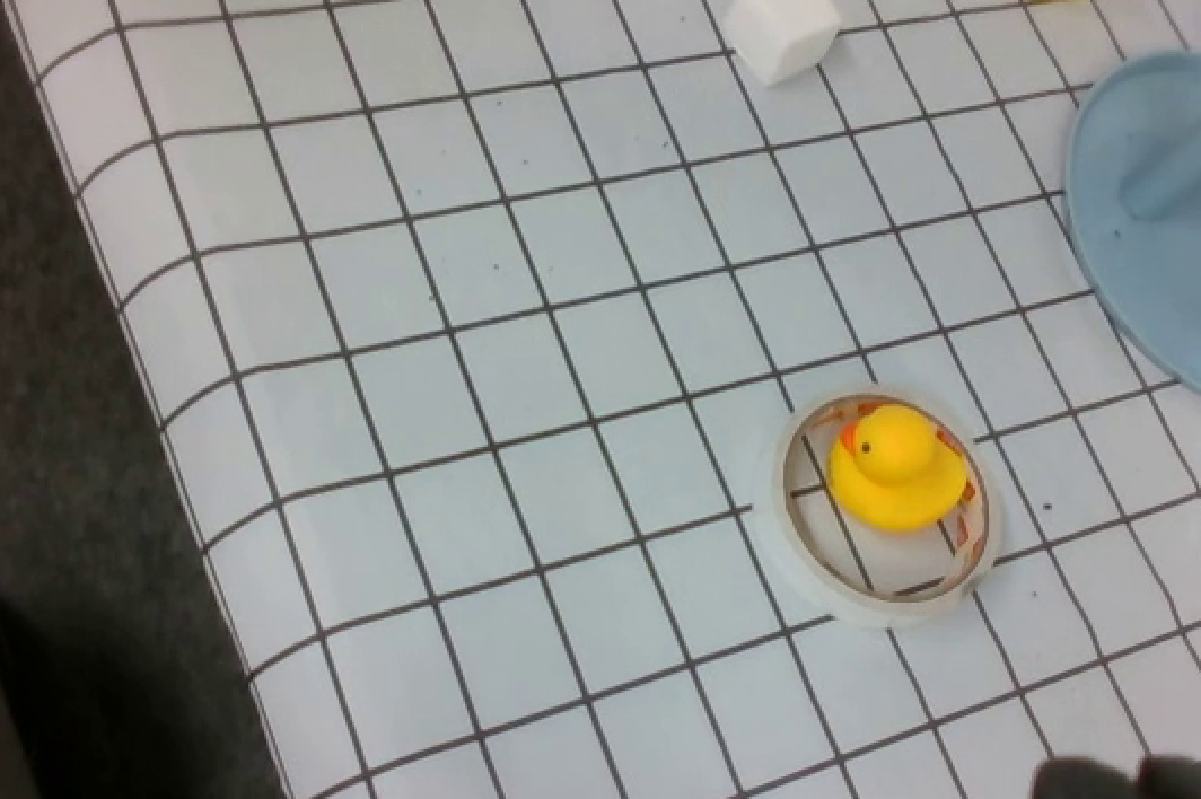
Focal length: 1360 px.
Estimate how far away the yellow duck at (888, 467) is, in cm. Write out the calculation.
Real size ≈ 4.8 cm
Endpoints: (847, 426), (939, 518)
Size in pixels = √((939 − 847)² + (518 − 426)²) = 130 px
Distance = focal length × real size / size in pixels = 1360 × 4.8 / 130 = 50.2 cm
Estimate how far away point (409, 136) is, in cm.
51.4
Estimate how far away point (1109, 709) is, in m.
0.506
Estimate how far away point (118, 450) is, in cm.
121.9
